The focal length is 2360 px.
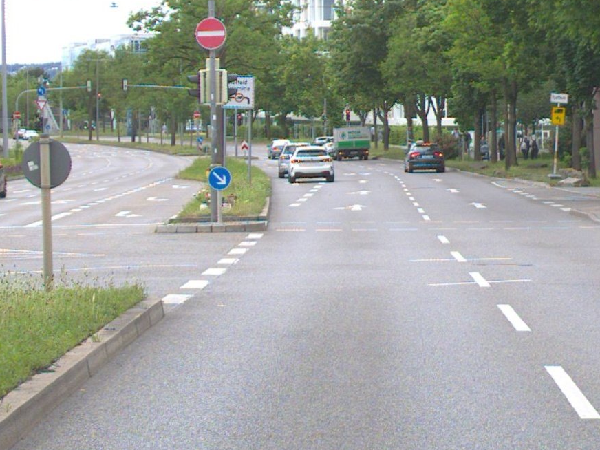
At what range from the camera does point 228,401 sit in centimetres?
1390

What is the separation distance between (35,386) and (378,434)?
79.3 inches

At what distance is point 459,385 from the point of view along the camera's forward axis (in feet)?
48.6

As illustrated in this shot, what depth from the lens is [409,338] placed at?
18.4 m

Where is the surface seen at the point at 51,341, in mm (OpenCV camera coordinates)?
(-1554, 722, 14851)

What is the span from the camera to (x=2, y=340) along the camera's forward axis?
14.7 meters

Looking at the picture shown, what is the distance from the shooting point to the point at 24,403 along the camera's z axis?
40.9 feet

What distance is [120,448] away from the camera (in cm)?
1181

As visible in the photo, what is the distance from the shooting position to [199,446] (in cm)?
1183

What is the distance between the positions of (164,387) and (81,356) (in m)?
0.65

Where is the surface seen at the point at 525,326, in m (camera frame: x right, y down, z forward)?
(1.87, 0.84, 19.53)

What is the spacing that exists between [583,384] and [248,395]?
7.39 feet

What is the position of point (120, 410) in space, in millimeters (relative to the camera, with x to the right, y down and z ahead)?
(-1020, 1048, 13513)

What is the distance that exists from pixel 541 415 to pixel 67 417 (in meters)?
2.66

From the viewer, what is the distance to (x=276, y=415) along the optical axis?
516 inches

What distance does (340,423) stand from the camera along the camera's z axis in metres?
12.9
